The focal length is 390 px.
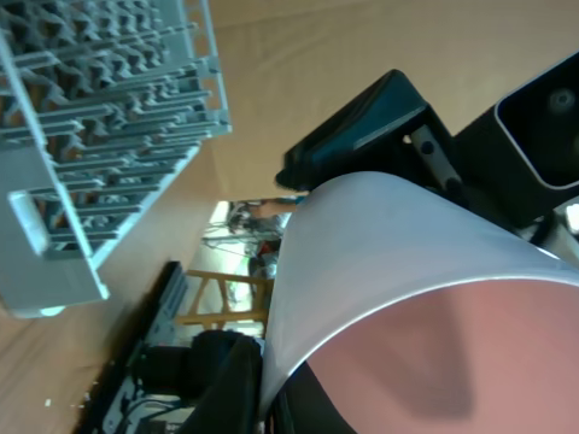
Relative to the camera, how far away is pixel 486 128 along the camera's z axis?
7.12 inches

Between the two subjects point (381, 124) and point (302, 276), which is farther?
point (381, 124)

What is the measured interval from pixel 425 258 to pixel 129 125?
20.98 inches

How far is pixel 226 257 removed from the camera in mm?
3390

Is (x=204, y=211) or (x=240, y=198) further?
(x=240, y=198)

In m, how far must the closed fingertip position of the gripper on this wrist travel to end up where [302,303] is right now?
0.02

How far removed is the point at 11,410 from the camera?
335 mm

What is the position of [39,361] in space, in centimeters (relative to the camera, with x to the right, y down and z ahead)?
(-25.0, 14.4, 37.0)

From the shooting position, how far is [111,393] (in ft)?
1.51

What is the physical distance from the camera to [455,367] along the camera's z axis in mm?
128

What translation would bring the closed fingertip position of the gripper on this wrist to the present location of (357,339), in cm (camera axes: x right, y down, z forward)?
(3.1, 0.7, 3.8)

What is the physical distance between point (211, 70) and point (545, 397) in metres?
0.69

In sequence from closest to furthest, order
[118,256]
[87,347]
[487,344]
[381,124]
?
[487,344], [381,124], [87,347], [118,256]

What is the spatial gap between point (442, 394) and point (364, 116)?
0.10m

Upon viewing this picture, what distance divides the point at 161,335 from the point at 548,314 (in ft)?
1.82

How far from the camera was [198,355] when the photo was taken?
0.48 meters

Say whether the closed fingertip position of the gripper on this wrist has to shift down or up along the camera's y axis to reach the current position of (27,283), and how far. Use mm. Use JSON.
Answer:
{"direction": "down", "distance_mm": 24}

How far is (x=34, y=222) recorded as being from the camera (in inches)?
11.80

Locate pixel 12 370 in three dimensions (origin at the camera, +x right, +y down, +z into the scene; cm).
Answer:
(-25.5, 14.2, 33.9)

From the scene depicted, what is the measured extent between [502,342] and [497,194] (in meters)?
0.09

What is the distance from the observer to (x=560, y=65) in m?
0.15

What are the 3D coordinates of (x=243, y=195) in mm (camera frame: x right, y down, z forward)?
(-121, -54, 1001)

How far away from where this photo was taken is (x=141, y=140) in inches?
19.53

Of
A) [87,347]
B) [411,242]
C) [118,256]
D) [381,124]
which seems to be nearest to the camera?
[411,242]

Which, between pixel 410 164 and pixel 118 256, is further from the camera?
pixel 118 256

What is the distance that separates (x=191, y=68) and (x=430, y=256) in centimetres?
69.6

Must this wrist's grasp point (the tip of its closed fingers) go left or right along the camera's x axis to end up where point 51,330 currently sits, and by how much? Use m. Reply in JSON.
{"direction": "left", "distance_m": 0.240}
